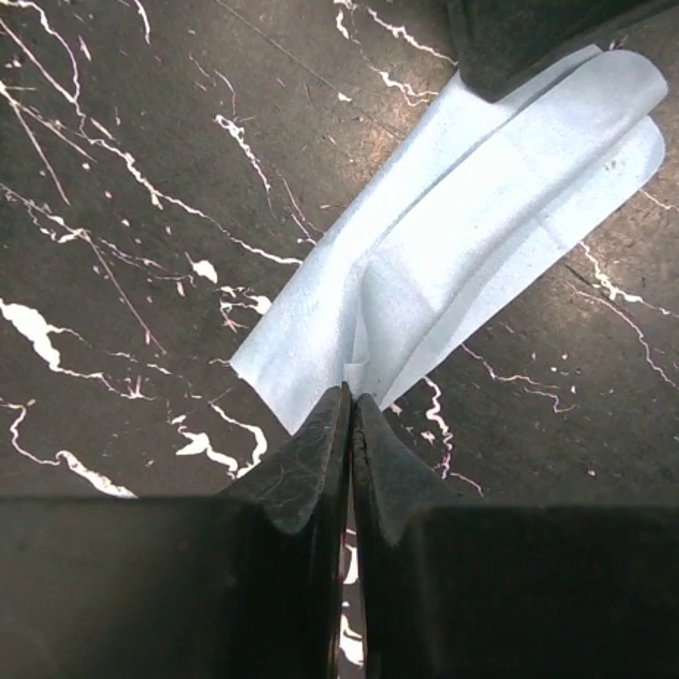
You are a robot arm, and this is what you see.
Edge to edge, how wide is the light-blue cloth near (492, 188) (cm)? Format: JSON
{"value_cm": 5.6}
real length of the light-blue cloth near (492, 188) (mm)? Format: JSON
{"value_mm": 150}
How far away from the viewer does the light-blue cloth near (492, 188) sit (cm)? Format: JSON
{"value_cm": 16.7}
